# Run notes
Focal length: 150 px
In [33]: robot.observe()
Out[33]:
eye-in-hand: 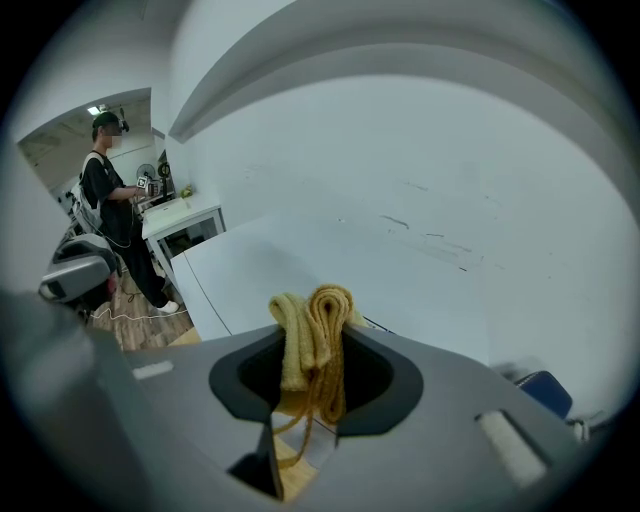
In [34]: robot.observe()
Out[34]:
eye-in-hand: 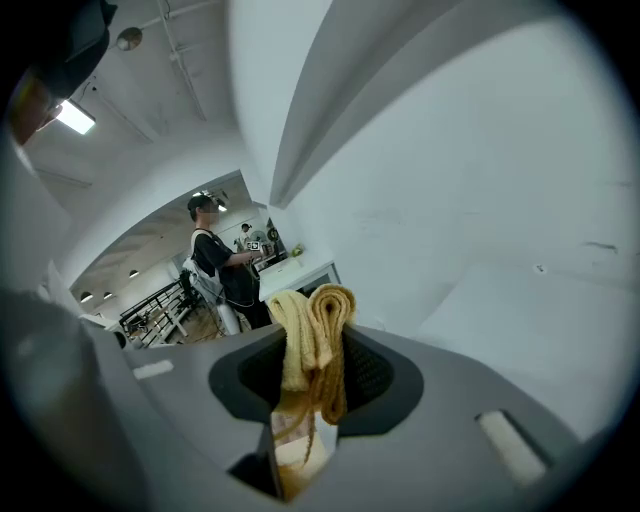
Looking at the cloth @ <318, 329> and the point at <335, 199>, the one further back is the point at <335, 199>.
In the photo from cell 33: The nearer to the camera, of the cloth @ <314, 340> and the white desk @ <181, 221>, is the cloth.
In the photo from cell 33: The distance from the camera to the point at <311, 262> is 21.6 cm.
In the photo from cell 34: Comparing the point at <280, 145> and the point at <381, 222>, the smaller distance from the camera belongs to the point at <381, 222>.
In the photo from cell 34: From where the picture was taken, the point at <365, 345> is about 7.2 cm away.
